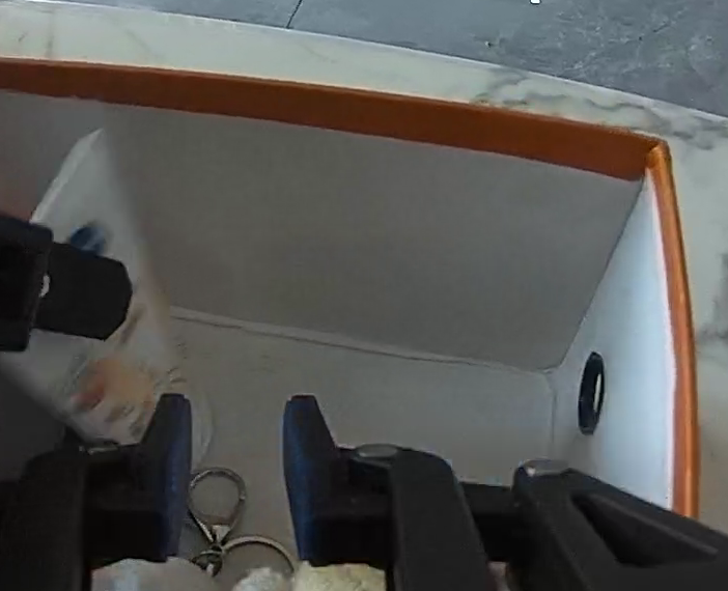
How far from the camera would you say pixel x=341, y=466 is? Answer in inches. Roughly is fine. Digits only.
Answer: 4
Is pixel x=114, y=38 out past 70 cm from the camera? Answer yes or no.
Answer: No.
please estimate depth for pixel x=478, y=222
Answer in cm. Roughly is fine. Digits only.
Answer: 21
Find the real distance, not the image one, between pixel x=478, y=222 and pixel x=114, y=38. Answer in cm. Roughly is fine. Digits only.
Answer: 26
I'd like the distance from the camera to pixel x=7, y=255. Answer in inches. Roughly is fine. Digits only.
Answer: 4
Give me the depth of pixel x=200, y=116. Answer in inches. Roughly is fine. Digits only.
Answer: 8
